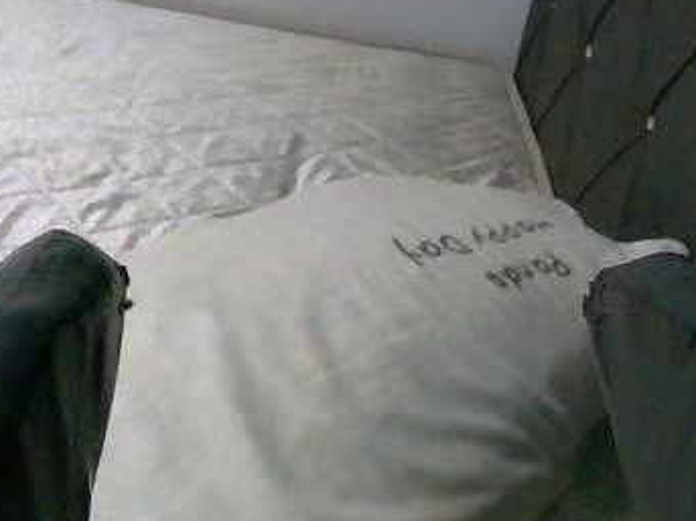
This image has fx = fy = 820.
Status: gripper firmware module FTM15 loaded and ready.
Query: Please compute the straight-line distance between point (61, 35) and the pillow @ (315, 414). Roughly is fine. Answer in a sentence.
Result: The distance is about 103 cm.
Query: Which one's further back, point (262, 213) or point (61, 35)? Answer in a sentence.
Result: Point (61, 35), it's more distant.
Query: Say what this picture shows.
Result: A pale pillow-like cloth object with upside-down handwriting sits between two dark gripper fingers, in front of a wrinkled, light-coloured surface.
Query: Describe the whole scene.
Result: A pale, stuffed cloth object with dark handwriting fills the lower middle of the view, between dark gripper fingers. Behind it is a wrinkled, light-coloured surface that looks like a mattress or sheet, with a plain pale wall beyond. At the upper right is a dark panel crossed by diagonal lines.
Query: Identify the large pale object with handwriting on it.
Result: It looks like a pillow or a stuffed cloth bag.
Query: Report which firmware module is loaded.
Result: The loaded firmware module is FTM15.
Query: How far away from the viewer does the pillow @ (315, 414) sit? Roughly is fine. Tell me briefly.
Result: Roughly 40 cm from the viewpoint.
